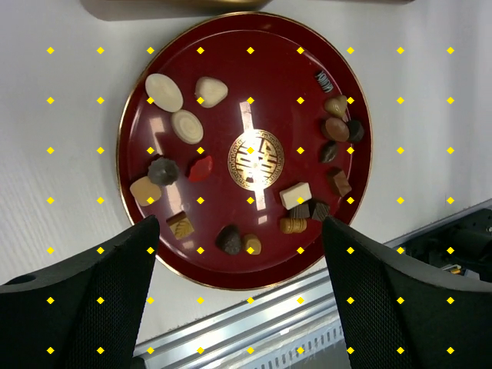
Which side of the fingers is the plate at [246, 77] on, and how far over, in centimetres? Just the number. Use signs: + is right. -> 0.5
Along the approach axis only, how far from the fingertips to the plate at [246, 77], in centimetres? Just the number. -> 21.8
